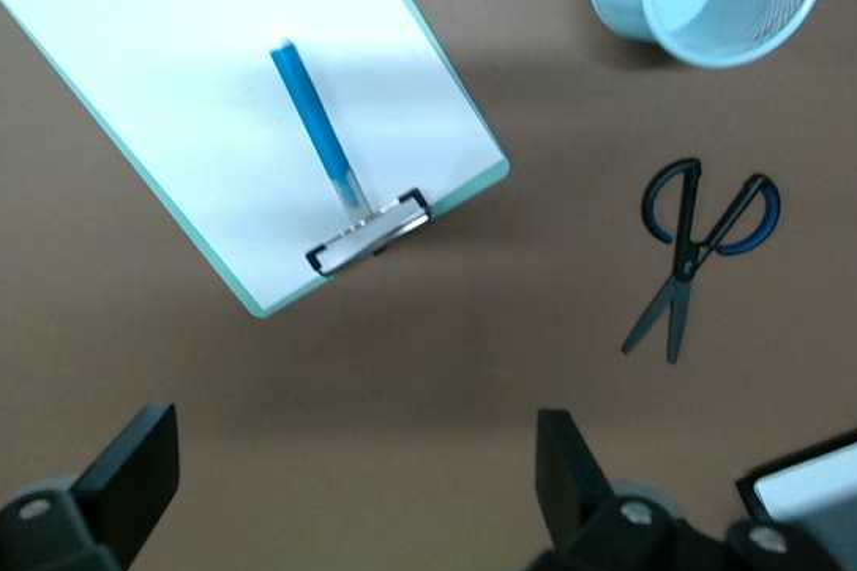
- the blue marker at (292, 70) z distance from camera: 39 centimetres
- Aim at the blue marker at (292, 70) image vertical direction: up
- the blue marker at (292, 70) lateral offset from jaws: left by 6 centimetres
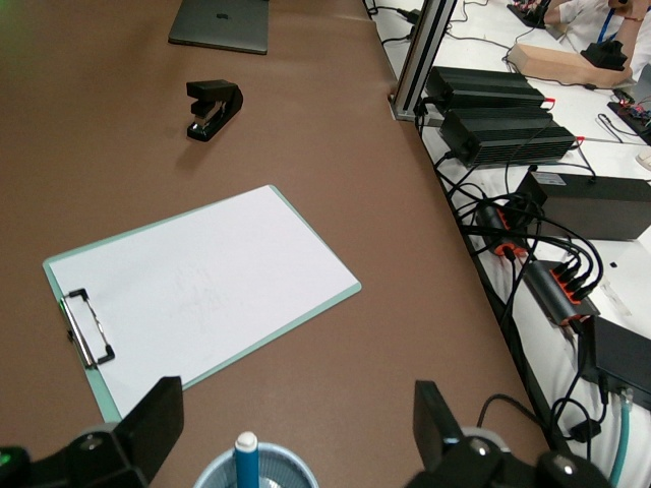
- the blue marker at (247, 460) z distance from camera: 26 centimetres
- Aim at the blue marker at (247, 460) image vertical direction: down
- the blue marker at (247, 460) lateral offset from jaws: left by 4 centimetres
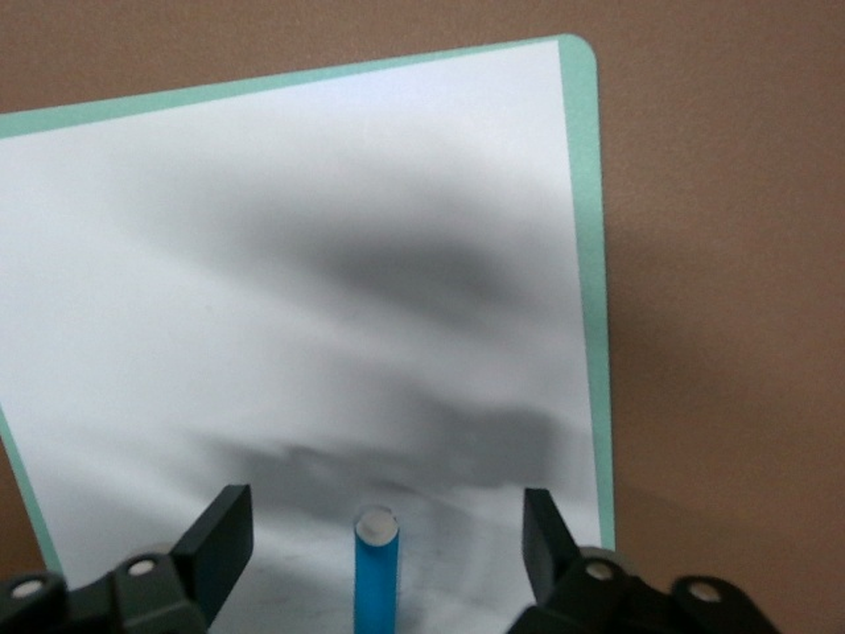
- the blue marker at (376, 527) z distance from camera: 19 centimetres
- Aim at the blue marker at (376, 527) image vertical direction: down
